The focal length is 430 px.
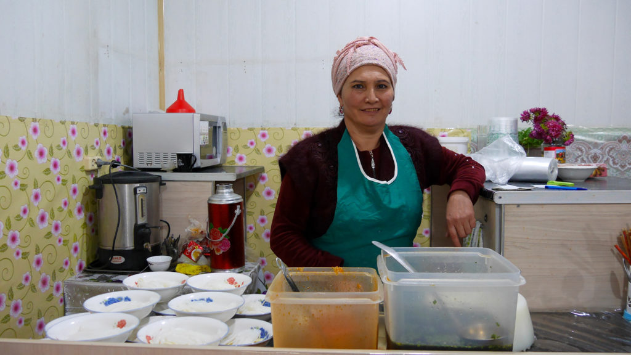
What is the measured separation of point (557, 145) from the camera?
7.37 feet

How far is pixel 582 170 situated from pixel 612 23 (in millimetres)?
1356

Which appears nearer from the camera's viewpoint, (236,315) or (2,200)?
(236,315)

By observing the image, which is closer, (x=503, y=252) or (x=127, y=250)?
(x=503, y=252)

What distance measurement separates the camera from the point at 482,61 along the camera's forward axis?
2.63 metres

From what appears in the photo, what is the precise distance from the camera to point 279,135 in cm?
277

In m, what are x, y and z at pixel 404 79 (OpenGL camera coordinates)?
(0.55, 0.61, -2.69)

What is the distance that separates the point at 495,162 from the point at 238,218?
45.7 inches

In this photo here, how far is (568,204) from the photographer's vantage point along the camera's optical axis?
1.36 metres

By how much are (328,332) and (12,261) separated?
1.44 meters

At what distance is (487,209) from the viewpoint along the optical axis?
152cm

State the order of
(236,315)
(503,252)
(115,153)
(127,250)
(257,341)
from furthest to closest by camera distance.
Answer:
(115,153) → (127,250) → (503,252) → (236,315) → (257,341)

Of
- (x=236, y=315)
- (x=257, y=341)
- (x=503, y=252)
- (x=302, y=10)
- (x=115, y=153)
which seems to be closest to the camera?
(x=257, y=341)

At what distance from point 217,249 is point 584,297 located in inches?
57.0

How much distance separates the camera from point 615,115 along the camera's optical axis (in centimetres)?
258

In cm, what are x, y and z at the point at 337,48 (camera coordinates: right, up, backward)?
(14, 82, -273)

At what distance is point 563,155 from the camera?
2.17 metres

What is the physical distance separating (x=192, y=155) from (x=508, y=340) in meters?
1.87

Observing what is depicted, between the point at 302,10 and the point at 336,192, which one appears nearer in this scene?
the point at 336,192

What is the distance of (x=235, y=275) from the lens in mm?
1298

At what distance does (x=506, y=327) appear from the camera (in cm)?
69

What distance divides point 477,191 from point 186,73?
81.8 inches

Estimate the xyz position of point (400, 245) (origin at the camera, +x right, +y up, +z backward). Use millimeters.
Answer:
(292, -235, -1491)
